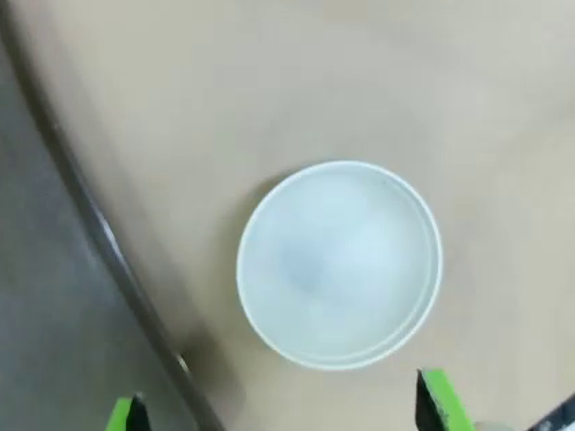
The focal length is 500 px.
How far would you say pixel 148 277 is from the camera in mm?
289

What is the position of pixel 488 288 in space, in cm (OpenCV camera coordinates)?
(14.0, 5.0, 32.6)

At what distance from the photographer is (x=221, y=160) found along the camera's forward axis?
0.944ft

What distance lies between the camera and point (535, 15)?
31.3cm

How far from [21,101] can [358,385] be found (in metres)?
0.282

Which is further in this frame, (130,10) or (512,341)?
(512,341)

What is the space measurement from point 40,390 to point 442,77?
13.13 inches

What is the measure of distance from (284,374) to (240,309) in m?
0.056

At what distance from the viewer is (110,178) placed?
276 millimetres

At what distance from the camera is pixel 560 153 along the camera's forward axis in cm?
32.8

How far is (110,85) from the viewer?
0.269 meters

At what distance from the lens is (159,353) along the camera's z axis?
0.948 ft

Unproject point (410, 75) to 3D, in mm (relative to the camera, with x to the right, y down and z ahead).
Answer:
(79, -89, 304)

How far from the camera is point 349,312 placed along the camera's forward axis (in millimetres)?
294

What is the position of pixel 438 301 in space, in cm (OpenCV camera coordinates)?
(10.2, 5.8, 32.0)

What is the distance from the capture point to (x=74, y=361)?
0.286 metres

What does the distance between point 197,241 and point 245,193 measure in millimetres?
40

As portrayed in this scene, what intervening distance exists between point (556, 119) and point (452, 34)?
103mm

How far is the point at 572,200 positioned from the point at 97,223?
332mm
